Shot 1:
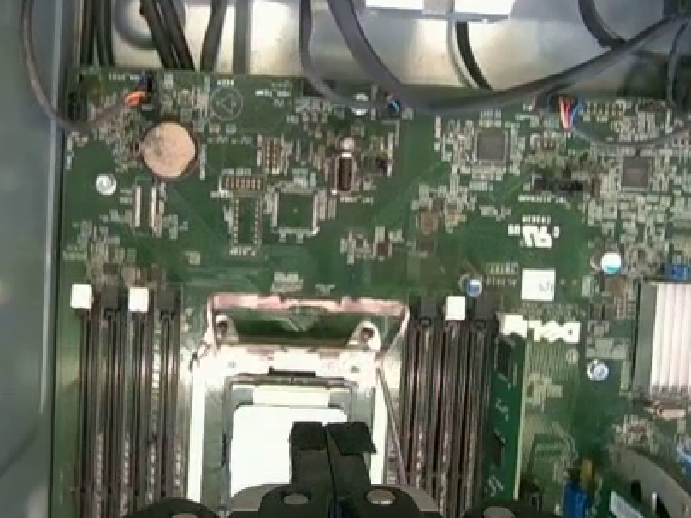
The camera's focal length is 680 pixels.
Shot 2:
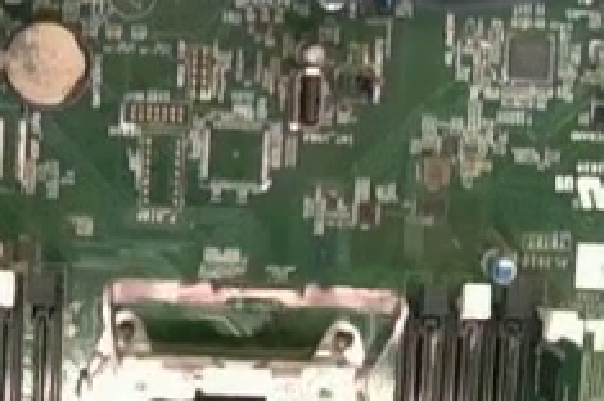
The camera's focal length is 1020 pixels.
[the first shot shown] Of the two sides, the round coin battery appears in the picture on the left.
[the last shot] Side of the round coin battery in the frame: left.
